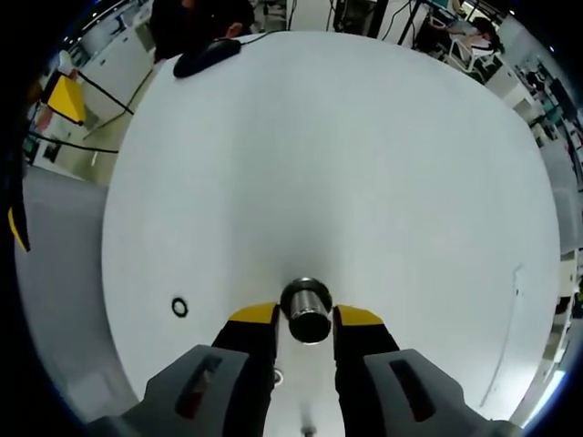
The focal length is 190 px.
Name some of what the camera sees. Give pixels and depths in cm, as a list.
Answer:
- large bolt (307, 305): 9.0 cm

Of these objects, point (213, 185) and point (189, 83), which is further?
point (189, 83)

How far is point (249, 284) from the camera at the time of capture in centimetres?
14.0

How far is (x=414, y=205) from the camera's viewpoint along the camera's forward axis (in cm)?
15.2

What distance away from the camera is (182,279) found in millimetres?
140

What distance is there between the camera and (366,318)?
8.5 centimetres

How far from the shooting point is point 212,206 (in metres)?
0.15

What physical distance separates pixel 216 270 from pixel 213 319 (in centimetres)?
4.2

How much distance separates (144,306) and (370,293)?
0.21 metres

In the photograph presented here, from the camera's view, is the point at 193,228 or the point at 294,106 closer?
the point at 193,228

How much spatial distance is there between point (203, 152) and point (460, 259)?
0.28 m

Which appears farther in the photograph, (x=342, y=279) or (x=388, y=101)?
(x=388, y=101)

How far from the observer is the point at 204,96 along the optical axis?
176 mm

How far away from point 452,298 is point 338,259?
131 millimetres

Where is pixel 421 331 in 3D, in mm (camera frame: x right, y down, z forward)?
(114, 100, 131)

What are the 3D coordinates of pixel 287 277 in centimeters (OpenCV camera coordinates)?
(-0.8, 4.0, 14.1)

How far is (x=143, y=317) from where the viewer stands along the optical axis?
0.13 meters

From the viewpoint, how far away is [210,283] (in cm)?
14.0
